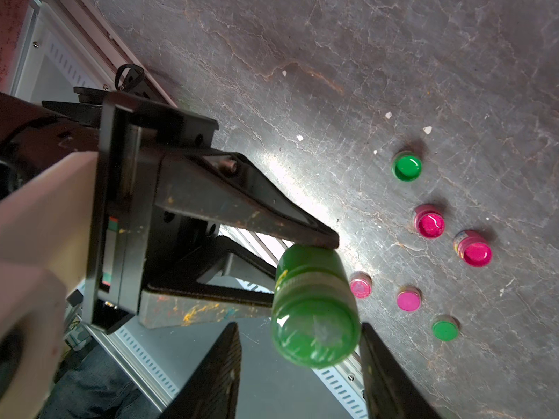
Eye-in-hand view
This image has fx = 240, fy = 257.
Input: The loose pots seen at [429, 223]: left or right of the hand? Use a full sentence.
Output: With the gripper as reference, the loose pots seen at [429, 223] sits to the right.
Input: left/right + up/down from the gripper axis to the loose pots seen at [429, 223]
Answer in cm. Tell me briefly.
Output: You'd move 15.3 centimetres right and 5.7 centimetres down.
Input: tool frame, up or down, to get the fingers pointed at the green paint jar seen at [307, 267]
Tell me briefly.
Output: Move up.
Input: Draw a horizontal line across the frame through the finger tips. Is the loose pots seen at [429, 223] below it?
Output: No.
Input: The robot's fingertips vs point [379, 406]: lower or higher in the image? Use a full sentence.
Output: In the image, the robot's fingertips appear higher than point [379, 406].
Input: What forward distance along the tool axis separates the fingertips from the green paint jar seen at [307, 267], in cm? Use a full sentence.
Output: Along the gripper's pointing direction, the green paint jar seen at [307, 267] lies ahead of the fingertips by 1.2 centimetres.
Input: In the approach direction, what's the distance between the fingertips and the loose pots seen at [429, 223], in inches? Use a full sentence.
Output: Only counting the approach direction, the loose pots seen at [429, 223] is forward of the fingertip plane by 7.2 inches.
